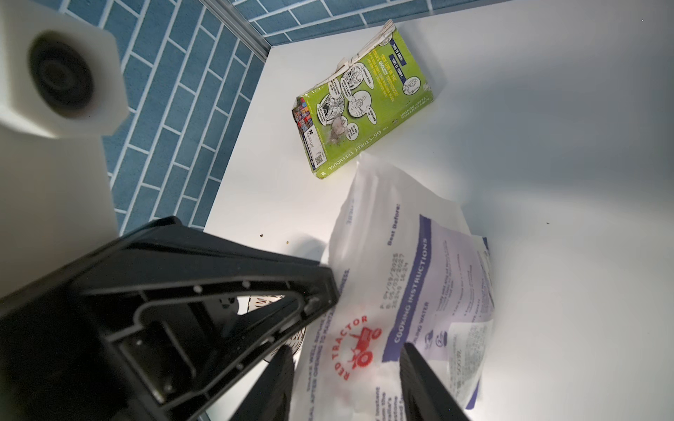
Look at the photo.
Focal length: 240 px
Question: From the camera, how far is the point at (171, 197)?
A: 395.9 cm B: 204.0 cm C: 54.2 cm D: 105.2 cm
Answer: C

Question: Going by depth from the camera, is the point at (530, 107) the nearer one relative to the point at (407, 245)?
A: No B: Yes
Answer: A

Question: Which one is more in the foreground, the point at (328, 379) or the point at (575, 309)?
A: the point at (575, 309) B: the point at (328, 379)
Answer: B

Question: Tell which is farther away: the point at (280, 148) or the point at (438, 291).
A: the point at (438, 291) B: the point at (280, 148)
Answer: B

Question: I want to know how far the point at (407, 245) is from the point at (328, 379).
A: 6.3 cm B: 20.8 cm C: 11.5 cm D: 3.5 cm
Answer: A

